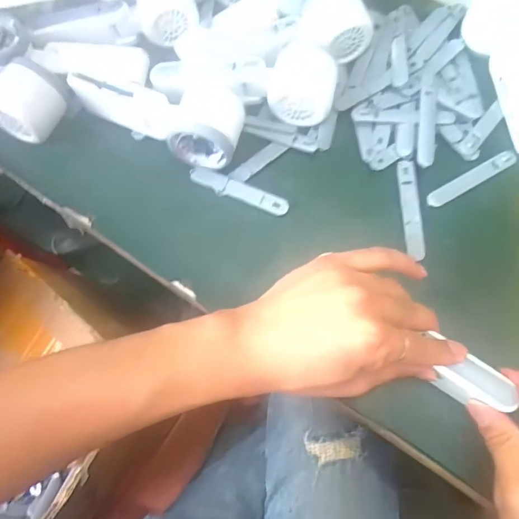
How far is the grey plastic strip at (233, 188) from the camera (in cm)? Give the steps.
Edges: (189, 171), (288, 210)
Actual size ≈ 9.6 cm
Apparent size = √((288 − 189)² + (210 − 171)²) = 106 px
Focal length ≈ 430 px
Distance = focal length × actual size / apparent size = 430 × 9.6 / 106 = 38.9 cm
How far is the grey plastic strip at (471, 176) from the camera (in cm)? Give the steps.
Edges: (427, 204), (515, 154)
Actual size ≈ 9.2 cm
Apparent size = √((515 − 427)² + (204 − 154)²) = 101 px
Distance = focal length × actual size / apparent size = 430 × 9.2 / 101 = 39.2 cm
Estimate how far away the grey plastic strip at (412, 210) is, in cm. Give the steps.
Edges: (404, 160), (417, 260)
Actual size ≈ 8.9 cm
Apparent size = √((417 − 404)² + (260 − 160)²) = 101 px
Distance = focal length × actual size / apparent size = 430 × 8.9 / 101 = 37.9 cm
